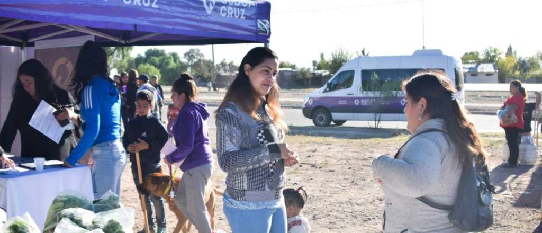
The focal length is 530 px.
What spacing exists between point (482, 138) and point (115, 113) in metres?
12.3

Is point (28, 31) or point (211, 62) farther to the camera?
point (211, 62)

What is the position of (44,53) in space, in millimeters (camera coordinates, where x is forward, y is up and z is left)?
(7199, 864, 3090)

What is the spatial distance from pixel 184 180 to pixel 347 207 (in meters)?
3.10

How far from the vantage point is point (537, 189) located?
26.9ft

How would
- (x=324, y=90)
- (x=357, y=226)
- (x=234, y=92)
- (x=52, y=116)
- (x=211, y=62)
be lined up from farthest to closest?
(x=211, y=62)
(x=324, y=90)
(x=357, y=226)
(x=52, y=116)
(x=234, y=92)

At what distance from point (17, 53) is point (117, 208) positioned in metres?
6.20

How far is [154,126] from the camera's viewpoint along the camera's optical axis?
5391 millimetres

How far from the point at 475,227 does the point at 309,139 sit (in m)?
11.5

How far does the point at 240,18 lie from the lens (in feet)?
15.1

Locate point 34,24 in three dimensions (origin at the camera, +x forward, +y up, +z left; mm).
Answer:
(6184, 1084, 2779)

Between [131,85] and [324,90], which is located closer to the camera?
[131,85]

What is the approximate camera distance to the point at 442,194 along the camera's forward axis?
2.63 m

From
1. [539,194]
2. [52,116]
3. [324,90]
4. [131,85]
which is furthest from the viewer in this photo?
[324,90]

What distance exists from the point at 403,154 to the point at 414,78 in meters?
0.41

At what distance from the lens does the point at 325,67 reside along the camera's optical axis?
53406mm

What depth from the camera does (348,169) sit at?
9.74 m

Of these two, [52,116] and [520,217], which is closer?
[52,116]

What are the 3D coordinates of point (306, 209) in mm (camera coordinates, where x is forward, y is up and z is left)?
(6953, -1225, -471)

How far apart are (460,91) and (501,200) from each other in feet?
30.0

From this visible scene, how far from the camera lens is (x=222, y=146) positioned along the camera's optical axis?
2.96 metres

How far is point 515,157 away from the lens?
10.1m

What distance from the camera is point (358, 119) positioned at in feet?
56.7
